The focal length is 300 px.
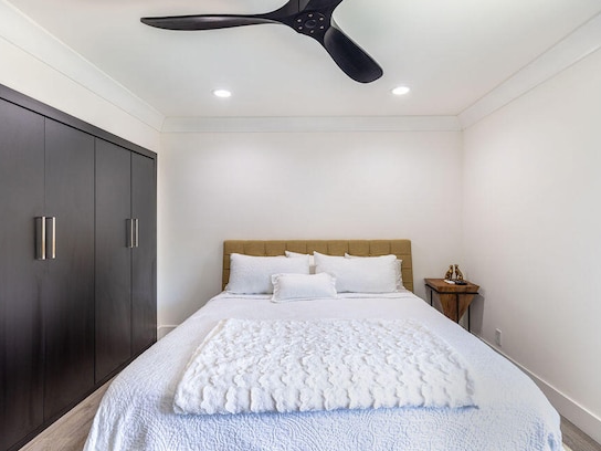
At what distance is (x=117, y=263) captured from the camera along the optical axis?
105 inches

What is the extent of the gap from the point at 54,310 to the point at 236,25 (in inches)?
81.5

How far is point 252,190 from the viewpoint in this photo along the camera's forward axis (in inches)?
134

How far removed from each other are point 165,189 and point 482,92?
10.8 ft

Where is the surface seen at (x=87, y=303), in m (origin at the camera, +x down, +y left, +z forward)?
(0.59, 1.59, 2.32)

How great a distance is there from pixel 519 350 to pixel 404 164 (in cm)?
203

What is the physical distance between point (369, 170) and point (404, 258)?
40.6 inches

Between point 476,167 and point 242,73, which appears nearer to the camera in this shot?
point 242,73

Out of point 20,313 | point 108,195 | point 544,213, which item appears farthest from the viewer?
point 108,195

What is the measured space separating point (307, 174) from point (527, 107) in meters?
2.01

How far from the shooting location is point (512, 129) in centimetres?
250

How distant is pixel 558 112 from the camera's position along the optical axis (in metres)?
2.03

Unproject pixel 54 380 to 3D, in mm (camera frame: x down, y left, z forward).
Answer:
(1009, 1593, 2005)

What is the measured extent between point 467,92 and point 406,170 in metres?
0.94

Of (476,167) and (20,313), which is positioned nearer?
(20,313)

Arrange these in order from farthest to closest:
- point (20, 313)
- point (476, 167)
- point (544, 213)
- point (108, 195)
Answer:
point (476, 167) > point (108, 195) > point (544, 213) > point (20, 313)

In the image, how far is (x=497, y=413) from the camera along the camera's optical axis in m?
1.22

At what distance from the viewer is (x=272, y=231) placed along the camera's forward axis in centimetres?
339

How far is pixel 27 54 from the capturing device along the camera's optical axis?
6.17 ft

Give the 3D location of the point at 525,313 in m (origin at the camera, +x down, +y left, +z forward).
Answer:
(0.69, -1.77, 2.34)

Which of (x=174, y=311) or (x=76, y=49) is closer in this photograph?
(x=76, y=49)

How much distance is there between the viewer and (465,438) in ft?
3.95

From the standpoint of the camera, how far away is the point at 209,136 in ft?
11.1
